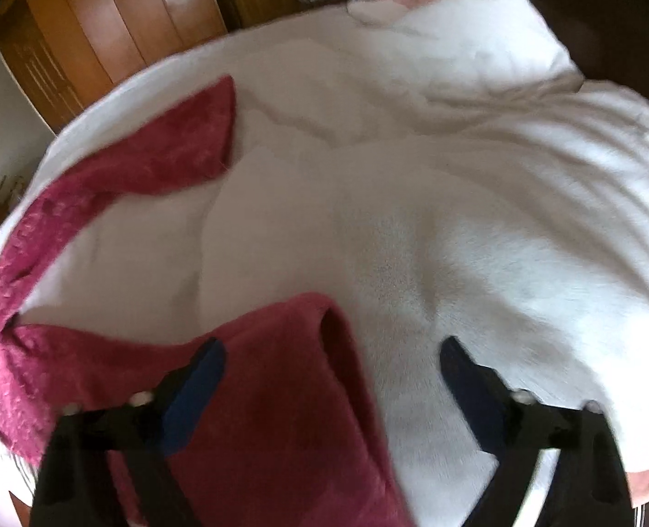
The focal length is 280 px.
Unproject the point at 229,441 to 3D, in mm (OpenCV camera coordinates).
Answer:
(-52, 96, 127)

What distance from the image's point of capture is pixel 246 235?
0.665 ft

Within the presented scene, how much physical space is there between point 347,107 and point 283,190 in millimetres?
171

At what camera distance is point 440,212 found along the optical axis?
14.5 centimetres

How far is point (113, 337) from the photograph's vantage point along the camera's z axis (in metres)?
0.216

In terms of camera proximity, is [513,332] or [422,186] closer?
[513,332]

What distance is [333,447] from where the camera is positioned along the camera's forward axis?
0.365 feet

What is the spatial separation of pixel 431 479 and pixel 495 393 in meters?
0.071

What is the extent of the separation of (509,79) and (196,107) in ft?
1.464

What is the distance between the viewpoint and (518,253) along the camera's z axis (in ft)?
0.405

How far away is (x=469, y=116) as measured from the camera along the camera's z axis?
0.245 metres

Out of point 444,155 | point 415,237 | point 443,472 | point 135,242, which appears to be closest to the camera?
point 443,472

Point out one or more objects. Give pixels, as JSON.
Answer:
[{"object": "white pillow", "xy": [470, 31]}]

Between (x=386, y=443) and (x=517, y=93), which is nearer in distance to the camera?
(x=386, y=443)

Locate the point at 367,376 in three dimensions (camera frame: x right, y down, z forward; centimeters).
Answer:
(2.0, 5.4, 12.7)

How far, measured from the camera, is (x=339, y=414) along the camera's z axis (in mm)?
119

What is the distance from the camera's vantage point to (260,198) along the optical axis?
0.697 ft

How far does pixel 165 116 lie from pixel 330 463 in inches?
17.57
